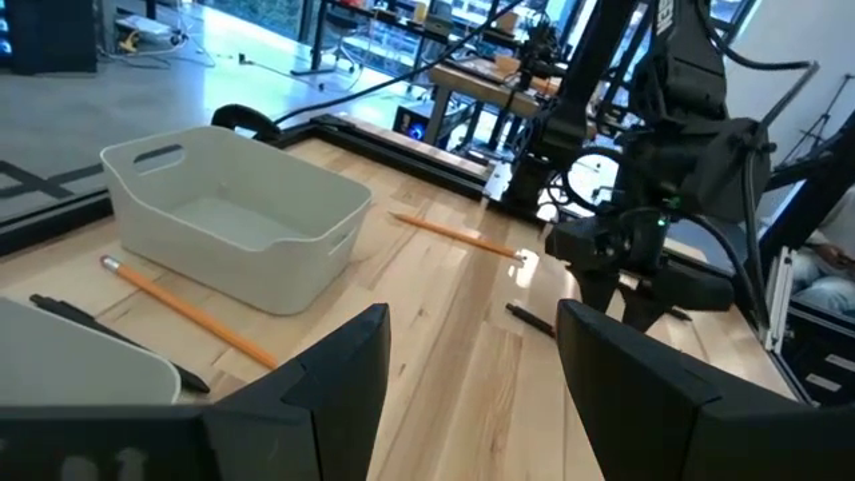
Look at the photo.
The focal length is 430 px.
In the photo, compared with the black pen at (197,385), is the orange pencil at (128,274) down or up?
Up
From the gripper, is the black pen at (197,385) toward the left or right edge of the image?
Left
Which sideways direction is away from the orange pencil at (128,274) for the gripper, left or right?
Right
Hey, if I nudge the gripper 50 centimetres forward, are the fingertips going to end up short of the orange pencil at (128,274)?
No
